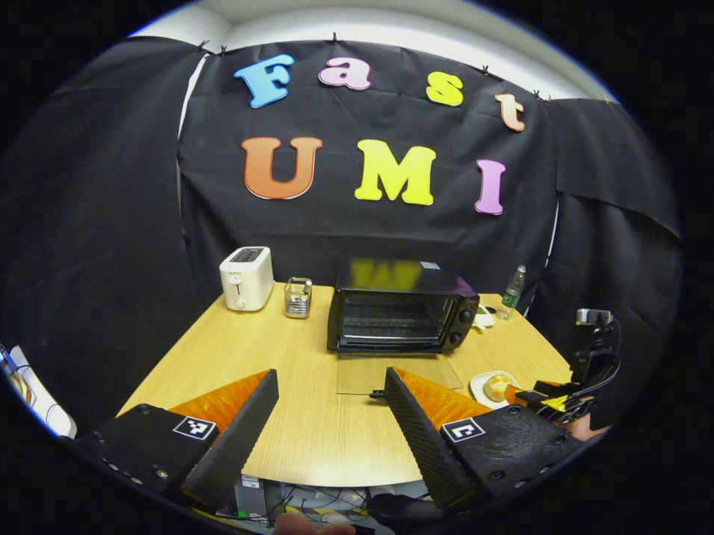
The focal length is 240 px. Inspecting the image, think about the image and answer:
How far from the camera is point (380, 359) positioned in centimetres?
51.5

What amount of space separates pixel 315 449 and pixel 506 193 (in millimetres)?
1246

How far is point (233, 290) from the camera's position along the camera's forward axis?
1.962 feet

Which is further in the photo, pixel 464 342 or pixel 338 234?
pixel 338 234

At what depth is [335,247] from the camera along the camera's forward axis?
3.074 ft

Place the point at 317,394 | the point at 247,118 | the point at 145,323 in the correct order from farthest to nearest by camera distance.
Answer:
the point at 247,118
the point at 145,323
the point at 317,394

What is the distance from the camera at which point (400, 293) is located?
46.8 cm

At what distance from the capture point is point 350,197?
898 mm

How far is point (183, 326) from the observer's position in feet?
2.606

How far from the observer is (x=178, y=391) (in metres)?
0.308

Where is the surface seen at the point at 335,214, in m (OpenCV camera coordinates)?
(-0.084, -0.237, 0.906)

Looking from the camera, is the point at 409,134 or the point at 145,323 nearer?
the point at 145,323

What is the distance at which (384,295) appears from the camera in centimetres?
46.8

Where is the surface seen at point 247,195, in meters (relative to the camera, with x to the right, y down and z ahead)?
(-0.421, -0.325, 0.817)

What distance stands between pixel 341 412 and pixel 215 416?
1.206ft

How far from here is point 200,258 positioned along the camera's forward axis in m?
0.854

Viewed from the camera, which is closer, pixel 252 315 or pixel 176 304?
pixel 252 315

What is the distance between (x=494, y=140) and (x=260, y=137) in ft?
3.429

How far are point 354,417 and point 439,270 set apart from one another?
46.4 centimetres

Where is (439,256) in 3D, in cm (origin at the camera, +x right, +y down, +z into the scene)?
(35.8, -5.4, 99.0)

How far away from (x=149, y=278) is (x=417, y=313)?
91.2 centimetres

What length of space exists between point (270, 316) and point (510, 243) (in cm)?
110.4

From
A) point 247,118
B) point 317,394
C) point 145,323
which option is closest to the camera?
point 317,394
